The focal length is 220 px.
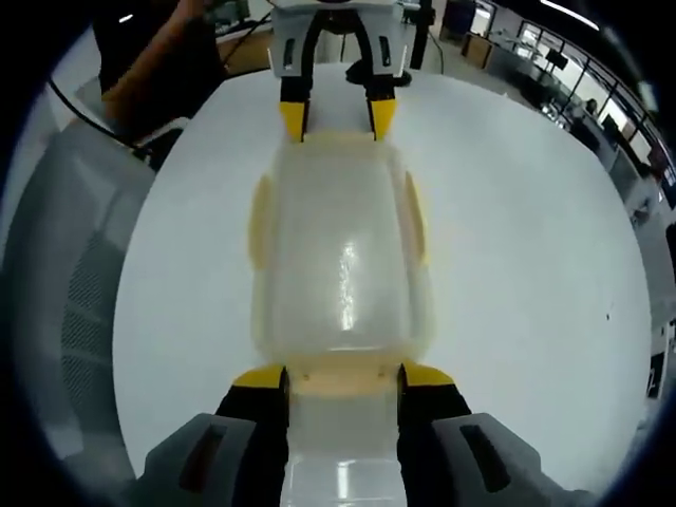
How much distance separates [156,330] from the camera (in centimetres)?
13.0

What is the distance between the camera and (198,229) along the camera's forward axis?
163 millimetres

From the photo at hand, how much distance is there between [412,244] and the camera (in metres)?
0.149

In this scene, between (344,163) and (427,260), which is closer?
(427,260)

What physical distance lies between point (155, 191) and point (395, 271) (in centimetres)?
26.9

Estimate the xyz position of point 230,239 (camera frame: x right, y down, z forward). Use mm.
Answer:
(-87, -16, 160)

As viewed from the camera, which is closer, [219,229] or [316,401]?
[316,401]

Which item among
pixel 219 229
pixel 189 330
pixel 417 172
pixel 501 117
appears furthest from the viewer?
pixel 501 117

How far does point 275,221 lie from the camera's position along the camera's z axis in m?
0.153

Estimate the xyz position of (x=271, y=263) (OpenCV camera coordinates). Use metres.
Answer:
(-0.045, 0.003, 0.141)

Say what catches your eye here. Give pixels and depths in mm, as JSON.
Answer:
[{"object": "end latch", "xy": [342, 372], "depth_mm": 115}]

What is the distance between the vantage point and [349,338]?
0.405 feet

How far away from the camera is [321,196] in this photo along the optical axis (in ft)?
0.530

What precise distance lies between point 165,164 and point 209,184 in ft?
0.366

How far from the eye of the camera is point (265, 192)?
16.6 centimetres

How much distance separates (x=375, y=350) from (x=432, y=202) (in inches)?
4.99

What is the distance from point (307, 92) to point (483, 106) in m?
0.339

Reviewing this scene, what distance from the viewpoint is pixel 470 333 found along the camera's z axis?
13.4 cm
